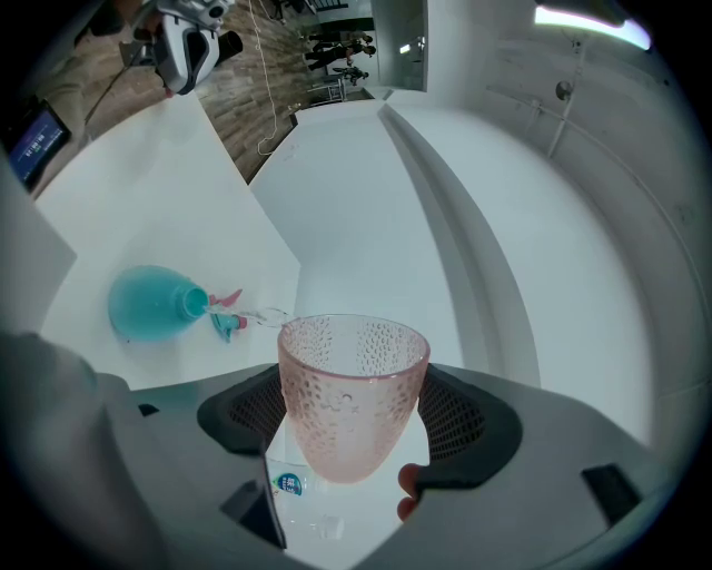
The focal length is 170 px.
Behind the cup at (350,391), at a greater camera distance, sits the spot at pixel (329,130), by 156.0 cm.
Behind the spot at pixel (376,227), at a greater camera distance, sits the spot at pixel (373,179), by 19.7 cm.
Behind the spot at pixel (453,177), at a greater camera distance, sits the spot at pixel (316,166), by 45.3 cm.
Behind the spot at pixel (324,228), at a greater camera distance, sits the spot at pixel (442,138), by 12.8 cm.
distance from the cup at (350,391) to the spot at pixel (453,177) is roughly 99.5 cm
